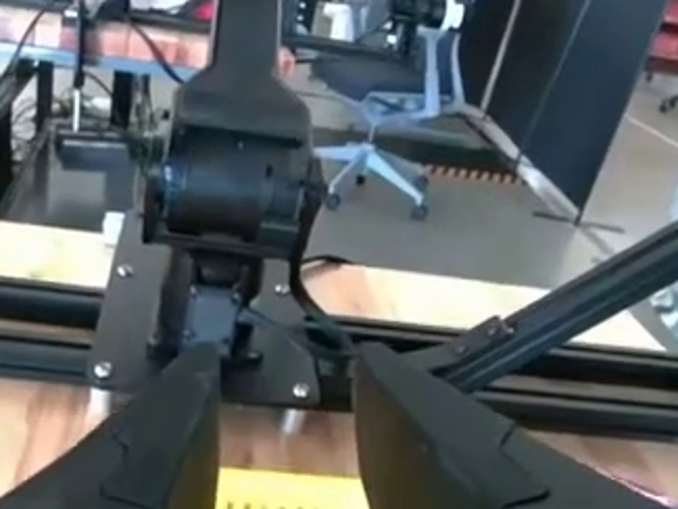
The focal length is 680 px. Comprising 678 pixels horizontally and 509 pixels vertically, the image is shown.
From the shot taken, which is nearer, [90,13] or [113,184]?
[90,13]

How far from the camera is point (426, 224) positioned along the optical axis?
120.31 inches

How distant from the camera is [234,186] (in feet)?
1.02

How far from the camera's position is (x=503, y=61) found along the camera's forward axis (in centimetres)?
444.0

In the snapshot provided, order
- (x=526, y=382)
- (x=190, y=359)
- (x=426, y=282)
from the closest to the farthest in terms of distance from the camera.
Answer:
(x=190, y=359) < (x=526, y=382) < (x=426, y=282)

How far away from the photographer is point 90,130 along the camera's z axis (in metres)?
2.34

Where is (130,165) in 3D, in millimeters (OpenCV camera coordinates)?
(-746, -317, 2330)

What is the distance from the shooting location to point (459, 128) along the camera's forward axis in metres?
4.12

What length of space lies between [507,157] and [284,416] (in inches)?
149.89

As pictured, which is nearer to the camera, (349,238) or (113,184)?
(113,184)

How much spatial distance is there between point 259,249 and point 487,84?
4.50 metres

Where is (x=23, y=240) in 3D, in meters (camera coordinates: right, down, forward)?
(-0.237, -0.010, 0.479)

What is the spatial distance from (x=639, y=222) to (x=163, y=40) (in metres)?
2.77

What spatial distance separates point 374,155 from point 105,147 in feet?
4.54

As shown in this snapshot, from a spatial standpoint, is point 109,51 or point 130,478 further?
point 109,51

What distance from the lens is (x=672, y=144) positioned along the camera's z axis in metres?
4.83

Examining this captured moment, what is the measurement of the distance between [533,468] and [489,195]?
3578mm

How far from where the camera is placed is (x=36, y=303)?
0.39 m

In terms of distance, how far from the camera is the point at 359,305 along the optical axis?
51.1 centimetres

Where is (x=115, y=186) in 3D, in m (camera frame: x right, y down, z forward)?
(-0.787, -0.239, 2.291)

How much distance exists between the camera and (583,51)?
12.114 feet

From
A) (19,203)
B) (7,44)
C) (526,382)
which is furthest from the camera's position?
(19,203)

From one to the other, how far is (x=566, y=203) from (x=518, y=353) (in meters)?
3.35
